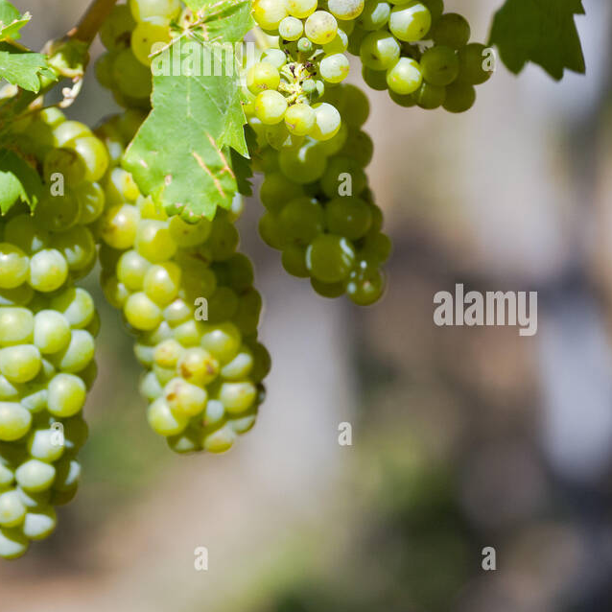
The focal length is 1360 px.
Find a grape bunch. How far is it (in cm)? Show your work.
Pixel: (19, 331)
Edge pixels: (3, 555), (35, 111)
Size in pixels = sqrt((35 - 3)^2 + (555 - 111)^2) = 445 px
Physical size ≈ 17.7 cm
Depth = focal length * physical size / size in pixels = 1360 * 17.7 / 445 = 54.1 cm
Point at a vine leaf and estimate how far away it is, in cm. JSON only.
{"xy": [198, 98], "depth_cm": 48.0}
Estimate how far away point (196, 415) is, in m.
0.558
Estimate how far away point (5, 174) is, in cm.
50.8
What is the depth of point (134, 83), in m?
0.555
